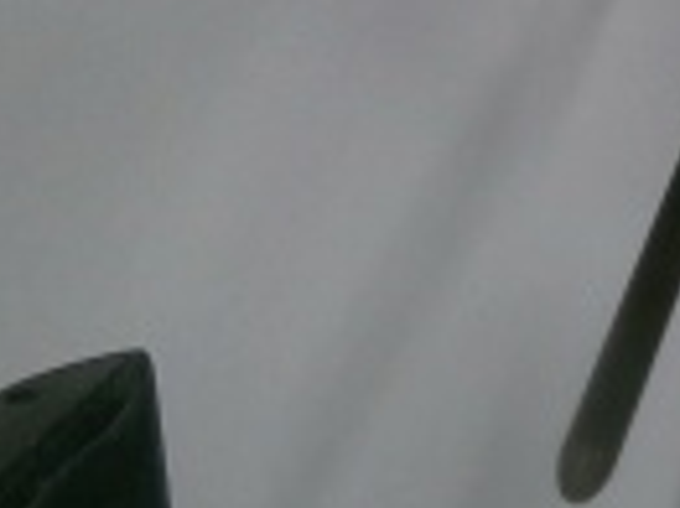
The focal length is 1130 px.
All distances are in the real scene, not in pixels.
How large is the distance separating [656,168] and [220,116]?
3.31 inches

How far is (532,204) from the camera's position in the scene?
0.211 m

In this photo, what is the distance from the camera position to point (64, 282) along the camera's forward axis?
21.1 cm

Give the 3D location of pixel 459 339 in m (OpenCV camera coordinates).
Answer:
(0.021, 0.015, 0.199)

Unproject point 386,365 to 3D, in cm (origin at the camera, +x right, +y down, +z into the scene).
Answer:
(0.9, 2.0, 19.8)

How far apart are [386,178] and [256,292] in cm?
3.3

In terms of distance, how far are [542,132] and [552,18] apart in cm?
2.8

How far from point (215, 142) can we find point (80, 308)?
0.131ft

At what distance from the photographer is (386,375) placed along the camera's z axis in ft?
0.647

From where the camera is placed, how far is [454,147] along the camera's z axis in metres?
0.218

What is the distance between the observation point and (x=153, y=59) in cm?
23.2

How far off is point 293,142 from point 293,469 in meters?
0.064

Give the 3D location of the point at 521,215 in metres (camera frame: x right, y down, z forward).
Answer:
(0.034, -0.007, 0.210)

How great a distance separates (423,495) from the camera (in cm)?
18.7

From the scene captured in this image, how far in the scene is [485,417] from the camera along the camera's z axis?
0.630 feet

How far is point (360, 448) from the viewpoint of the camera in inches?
7.54

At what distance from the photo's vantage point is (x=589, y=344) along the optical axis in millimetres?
197

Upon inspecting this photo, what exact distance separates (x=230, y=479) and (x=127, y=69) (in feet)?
0.282
